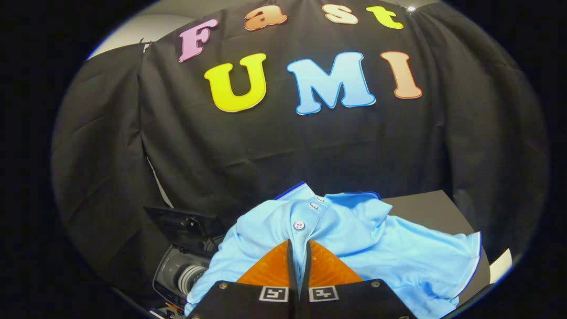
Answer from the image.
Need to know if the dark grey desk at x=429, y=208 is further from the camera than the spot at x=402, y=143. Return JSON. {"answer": false}
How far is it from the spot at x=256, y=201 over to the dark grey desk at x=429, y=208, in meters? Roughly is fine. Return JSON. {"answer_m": 0.84}
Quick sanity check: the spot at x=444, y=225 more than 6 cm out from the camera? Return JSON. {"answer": true}
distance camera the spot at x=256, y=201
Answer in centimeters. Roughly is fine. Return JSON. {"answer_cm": 91}
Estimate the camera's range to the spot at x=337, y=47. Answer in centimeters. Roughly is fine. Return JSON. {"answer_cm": 58}
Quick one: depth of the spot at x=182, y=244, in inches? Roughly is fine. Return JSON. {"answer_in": 17}
